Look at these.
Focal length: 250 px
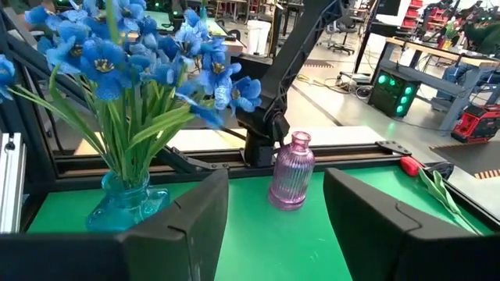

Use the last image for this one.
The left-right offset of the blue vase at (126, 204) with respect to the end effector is 0.134 m left.
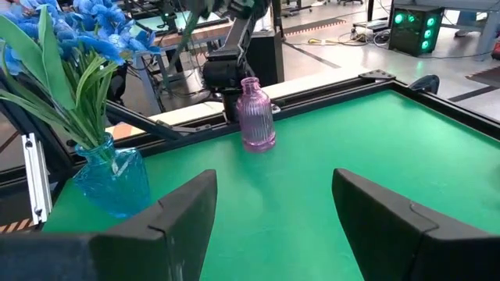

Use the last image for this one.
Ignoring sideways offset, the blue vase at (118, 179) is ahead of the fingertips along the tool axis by 0.195 m.
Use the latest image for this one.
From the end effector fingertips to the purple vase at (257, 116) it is 0.321 m.
